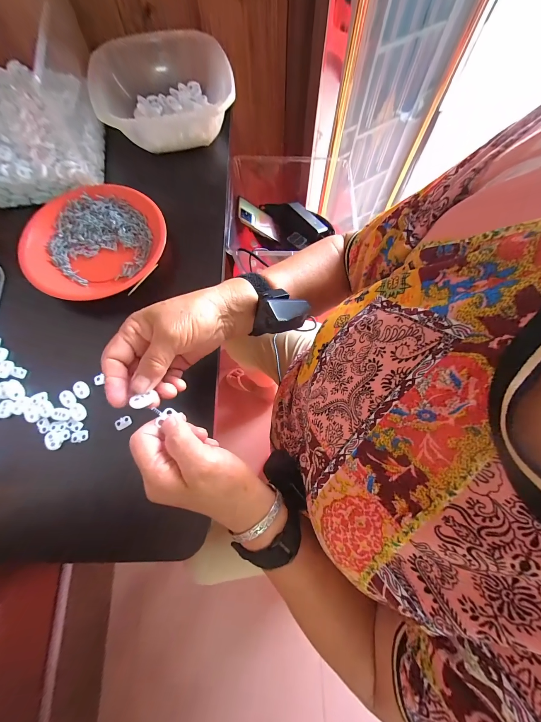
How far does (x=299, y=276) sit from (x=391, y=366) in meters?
0.169

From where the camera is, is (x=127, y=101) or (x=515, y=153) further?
(x=127, y=101)

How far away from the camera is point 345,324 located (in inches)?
8.85

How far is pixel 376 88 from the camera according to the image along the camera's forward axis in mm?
658

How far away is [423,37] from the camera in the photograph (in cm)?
59.4

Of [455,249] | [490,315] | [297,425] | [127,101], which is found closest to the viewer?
[490,315]

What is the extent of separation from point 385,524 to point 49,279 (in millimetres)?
482

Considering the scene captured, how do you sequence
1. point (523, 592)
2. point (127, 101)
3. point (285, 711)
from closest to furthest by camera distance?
point (523, 592) → point (127, 101) → point (285, 711)

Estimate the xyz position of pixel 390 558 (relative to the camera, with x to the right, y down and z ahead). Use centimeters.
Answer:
(7.7, 12.7, 15.2)

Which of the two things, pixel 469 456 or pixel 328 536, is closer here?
pixel 469 456

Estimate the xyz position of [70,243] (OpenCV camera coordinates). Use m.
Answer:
(-0.293, -0.169, 0.405)

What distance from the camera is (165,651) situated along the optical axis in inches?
41.09

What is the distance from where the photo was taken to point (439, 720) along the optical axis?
13.2cm

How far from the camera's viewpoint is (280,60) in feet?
2.141

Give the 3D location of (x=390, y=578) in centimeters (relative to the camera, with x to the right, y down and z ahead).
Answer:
(7.5, 13.7, 14.8)

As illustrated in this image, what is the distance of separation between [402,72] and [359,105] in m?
0.126

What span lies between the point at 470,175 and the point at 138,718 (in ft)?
5.745

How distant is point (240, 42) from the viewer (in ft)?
1.909

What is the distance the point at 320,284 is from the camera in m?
0.332

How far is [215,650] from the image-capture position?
42.37 inches

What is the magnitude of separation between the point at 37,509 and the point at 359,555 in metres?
0.774

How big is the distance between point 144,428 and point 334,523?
166mm

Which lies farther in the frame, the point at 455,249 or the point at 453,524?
the point at 455,249
